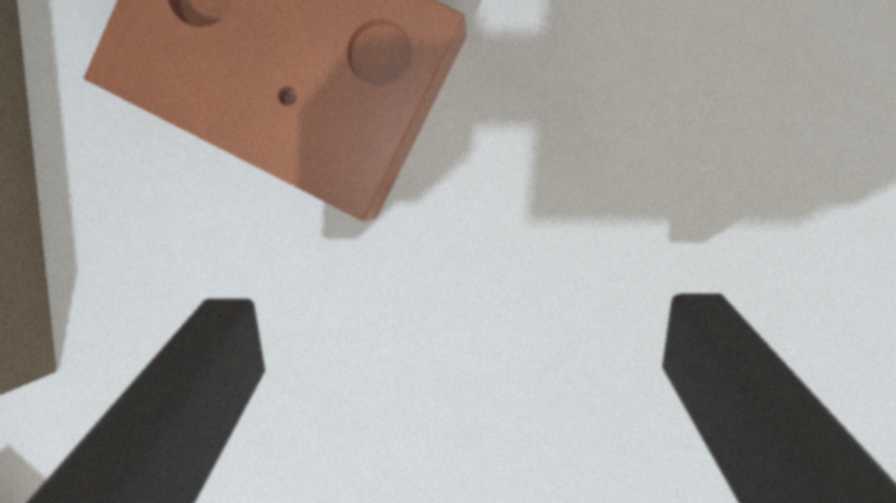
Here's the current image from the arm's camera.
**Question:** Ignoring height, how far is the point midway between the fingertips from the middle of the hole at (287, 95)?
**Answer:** 6.2 cm

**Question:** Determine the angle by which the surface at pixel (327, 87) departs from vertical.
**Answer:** 90°

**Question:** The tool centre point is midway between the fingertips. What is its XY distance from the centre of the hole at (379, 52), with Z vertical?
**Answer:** 6.0 cm

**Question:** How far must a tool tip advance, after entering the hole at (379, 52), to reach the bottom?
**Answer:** 0.4 cm

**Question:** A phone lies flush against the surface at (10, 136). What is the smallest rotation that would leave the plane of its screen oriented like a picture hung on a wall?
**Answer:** 0°

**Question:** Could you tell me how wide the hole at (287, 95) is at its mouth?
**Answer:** 0.4 cm

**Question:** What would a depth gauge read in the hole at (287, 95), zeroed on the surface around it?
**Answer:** 0.5 cm

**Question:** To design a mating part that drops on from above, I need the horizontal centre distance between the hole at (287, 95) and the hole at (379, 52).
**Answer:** 2.2 cm

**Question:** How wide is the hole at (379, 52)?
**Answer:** 1.4 cm

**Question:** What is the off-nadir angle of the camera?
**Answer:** 7°

